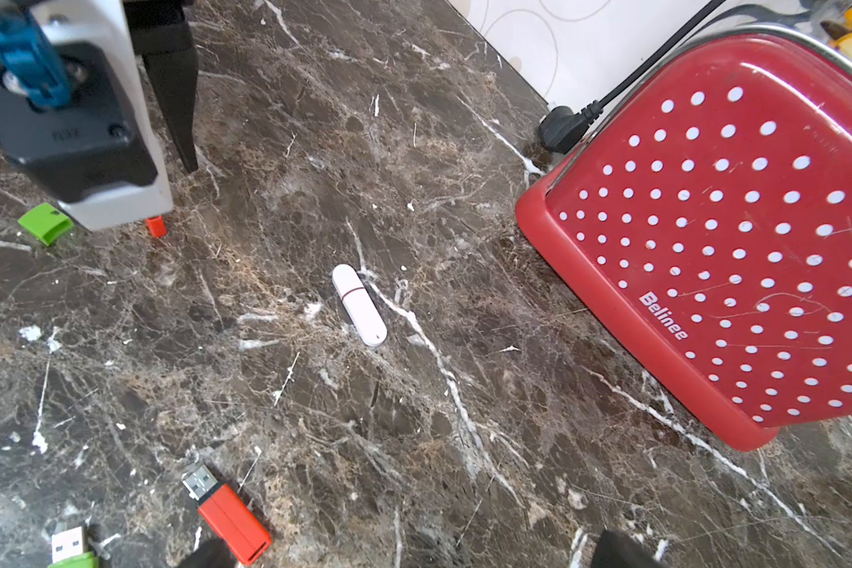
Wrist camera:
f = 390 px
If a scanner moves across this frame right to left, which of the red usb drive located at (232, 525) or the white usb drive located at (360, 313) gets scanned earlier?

the white usb drive

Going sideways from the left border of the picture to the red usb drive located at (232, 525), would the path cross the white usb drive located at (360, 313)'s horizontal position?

no

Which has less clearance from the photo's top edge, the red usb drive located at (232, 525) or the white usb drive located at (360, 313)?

the white usb drive

